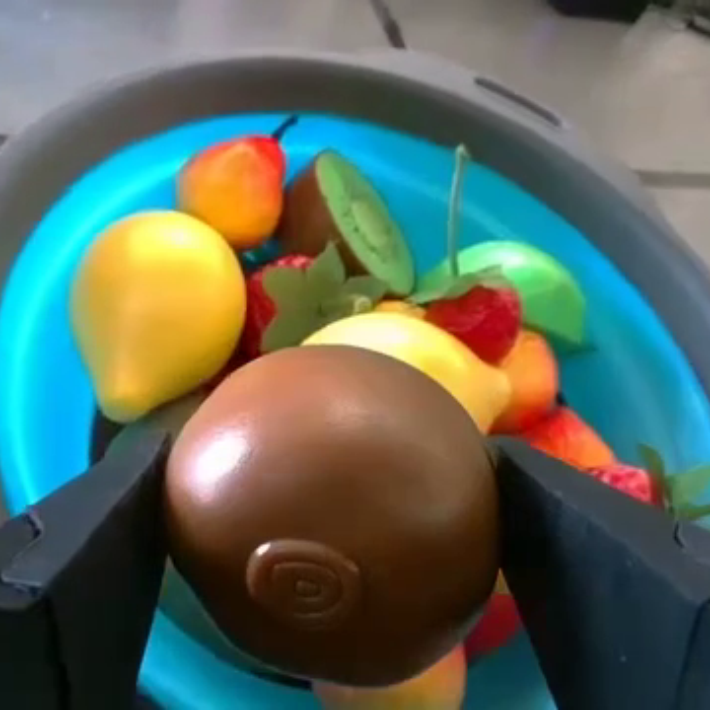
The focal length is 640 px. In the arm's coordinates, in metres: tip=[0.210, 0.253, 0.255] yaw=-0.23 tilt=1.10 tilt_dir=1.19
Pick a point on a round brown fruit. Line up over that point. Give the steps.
Round brown fruit: at (332, 511)
Where the gripper would land: (324, 471)
Gap right in the picture ≈ -0.008 m
Gap up in the picture ≈ -0.019 m
Picture right, in the arm's axes = (cos(yaw), sin(yaw)) = (cos(-0.23), sin(-0.23)) = (0.974, -0.228)
Picture up, in the arm's axes = (-sin(yaw), cos(yaw)) = (0.228, 0.974)
Move = gap right × picture right + gap up × picture up = -0.008 × (0.974, -0.228) + (-0.019) × (0.228, 0.974) = (-0.012, -0.017) m
Target = tip + move = (0.210, 0.253) + (-0.012, -0.017) = (0.198, 0.236) m
Length of the move = √((-0.012)² + (-0.017)²) = 0.021 m
Lined up before moving (within 0.02 m)? 0.021 ≥ 0.02, so no
